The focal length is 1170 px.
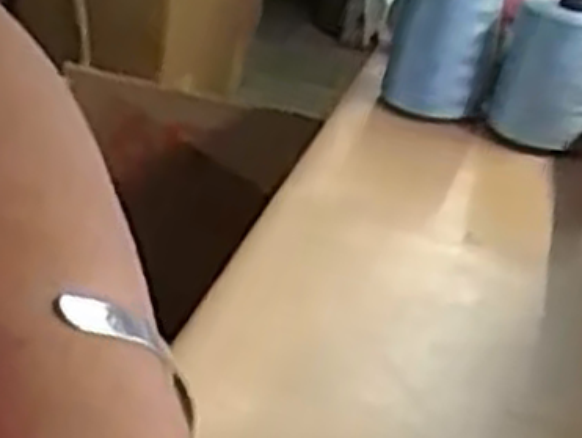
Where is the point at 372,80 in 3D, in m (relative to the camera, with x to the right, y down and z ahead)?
(0.069, -0.117, 1.017)

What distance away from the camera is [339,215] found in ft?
2.63

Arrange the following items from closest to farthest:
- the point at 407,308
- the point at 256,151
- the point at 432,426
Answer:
the point at 432,426 < the point at 407,308 < the point at 256,151

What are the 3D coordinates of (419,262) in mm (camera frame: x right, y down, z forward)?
(81, 28, 748)

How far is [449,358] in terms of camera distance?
2.140 ft

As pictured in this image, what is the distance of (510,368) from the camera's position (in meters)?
0.65

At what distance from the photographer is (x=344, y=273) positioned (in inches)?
29.40

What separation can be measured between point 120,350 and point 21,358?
1.8 cm

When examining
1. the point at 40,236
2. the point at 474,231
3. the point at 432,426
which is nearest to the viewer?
the point at 40,236

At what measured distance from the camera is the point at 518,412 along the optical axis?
623mm

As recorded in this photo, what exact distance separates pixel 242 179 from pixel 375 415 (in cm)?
56.9

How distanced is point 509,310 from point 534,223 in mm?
126

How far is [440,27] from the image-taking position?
3.104ft

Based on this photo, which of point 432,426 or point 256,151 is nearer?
point 432,426

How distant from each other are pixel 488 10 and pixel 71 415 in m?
0.80

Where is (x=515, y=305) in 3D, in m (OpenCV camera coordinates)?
(0.135, 0.052, 0.715)

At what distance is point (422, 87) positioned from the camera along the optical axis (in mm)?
985

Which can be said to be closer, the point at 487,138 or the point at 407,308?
the point at 407,308

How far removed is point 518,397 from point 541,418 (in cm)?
1.8

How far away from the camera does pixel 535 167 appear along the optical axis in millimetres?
919

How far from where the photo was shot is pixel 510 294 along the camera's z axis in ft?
2.40

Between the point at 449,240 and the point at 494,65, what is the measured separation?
222 millimetres

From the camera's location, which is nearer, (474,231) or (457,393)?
(457,393)
